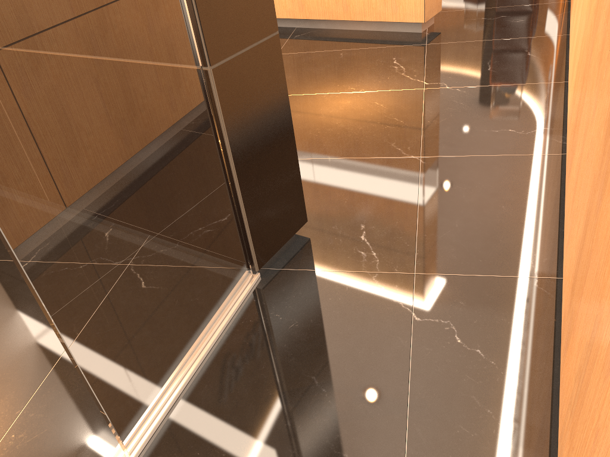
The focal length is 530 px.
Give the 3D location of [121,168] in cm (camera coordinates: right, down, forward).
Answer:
(-51, -17, 146)

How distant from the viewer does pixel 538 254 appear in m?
2.18

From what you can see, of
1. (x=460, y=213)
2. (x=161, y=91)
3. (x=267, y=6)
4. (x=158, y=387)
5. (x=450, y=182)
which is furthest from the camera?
(x=450, y=182)

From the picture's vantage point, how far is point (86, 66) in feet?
4.26

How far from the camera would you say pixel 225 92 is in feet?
5.98

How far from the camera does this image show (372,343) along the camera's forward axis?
1.91 metres

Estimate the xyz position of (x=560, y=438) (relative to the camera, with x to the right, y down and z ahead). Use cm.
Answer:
(66, 55, 137)

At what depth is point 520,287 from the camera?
80.4 inches

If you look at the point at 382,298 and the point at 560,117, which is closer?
the point at 382,298

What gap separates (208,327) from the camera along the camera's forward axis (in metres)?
1.98

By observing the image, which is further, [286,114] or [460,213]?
[460,213]

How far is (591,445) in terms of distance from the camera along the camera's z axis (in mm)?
934

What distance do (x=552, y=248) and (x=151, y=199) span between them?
163cm

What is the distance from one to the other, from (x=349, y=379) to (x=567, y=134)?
1817 mm

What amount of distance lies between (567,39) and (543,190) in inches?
90.3

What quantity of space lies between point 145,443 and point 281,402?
0.45 meters

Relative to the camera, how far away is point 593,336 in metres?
1.08

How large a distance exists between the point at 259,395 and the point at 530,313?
1.02 m

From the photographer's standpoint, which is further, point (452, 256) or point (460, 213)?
point (460, 213)

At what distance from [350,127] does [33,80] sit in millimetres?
2426

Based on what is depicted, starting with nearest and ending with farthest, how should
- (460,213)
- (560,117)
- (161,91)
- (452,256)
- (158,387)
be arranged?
(161,91) < (158,387) < (452,256) < (460,213) < (560,117)

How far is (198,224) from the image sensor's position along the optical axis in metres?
1.83

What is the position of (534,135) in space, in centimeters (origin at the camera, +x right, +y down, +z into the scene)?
(130, -53, 300)
